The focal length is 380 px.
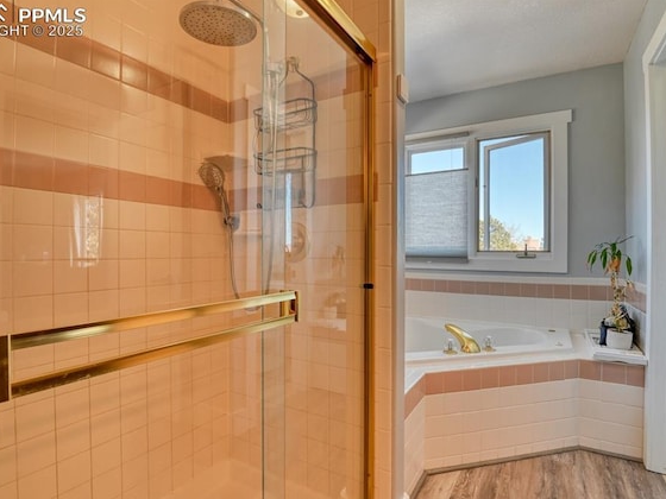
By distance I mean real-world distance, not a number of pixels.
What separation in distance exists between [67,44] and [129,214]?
594mm

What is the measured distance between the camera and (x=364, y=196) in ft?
4.61

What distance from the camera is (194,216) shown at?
65.5 inches

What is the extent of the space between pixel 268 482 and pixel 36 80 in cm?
161

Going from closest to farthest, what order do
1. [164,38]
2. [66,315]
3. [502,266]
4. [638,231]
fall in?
1. [66,315]
2. [164,38]
3. [638,231]
4. [502,266]

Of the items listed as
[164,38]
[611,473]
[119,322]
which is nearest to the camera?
[119,322]

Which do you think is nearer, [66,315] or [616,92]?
[66,315]

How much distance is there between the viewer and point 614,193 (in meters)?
2.65

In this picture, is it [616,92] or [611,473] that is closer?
[611,473]

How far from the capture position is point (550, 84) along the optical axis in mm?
2812

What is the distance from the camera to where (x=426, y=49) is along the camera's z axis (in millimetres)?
2467

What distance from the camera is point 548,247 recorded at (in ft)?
9.32

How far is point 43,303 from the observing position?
45.3 inches

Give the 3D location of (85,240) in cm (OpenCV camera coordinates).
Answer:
(-87, -3, 128)

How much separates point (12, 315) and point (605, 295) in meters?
3.23

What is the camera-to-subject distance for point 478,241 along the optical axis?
3.06m

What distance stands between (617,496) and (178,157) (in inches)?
97.7

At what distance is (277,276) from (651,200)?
1943mm

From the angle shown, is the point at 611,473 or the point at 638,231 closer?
the point at 611,473

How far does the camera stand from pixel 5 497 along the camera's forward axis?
104 centimetres

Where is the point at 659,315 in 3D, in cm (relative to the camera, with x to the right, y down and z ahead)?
(162, 33, 194)

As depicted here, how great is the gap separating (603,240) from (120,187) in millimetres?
2975

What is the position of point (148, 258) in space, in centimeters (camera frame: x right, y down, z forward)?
(-75, 4, 149)
